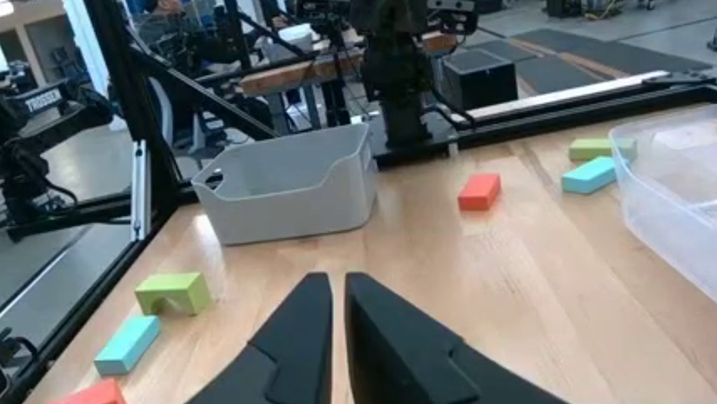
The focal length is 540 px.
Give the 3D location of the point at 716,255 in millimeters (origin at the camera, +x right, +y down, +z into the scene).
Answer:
(218, 33, 360)

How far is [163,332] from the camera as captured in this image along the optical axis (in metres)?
0.47

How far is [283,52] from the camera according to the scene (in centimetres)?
218.6

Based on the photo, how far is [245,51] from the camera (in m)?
2.03

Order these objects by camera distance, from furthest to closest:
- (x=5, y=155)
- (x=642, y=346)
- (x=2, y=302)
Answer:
1. (x=2, y=302)
2. (x=5, y=155)
3. (x=642, y=346)

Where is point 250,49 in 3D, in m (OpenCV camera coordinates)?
(-0.466, -0.650, 2.272)

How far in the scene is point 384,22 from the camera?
0.55m

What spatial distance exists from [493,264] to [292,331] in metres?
0.41

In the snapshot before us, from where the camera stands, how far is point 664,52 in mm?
4055

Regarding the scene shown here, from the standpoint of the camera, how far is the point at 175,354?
43.1 centimetres

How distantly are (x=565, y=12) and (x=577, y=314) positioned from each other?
6.14 m

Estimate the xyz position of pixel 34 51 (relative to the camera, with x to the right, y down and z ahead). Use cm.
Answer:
(-292.5, -136.4, 455.1)

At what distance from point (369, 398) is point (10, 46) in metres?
5.53

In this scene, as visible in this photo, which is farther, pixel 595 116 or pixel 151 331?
pixel 595 116

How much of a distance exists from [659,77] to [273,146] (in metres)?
0.53

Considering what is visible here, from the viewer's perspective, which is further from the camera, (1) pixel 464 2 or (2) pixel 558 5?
(2) pixel 558 5

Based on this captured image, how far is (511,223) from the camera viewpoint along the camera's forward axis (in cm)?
52.9

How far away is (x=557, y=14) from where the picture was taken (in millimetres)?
5910

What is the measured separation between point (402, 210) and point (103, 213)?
47.6 cm

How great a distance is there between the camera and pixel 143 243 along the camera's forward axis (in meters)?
0.68

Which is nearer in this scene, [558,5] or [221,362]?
[221,362]

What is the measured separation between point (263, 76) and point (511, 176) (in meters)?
1.50

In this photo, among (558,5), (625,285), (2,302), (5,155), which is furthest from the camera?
(558,5)
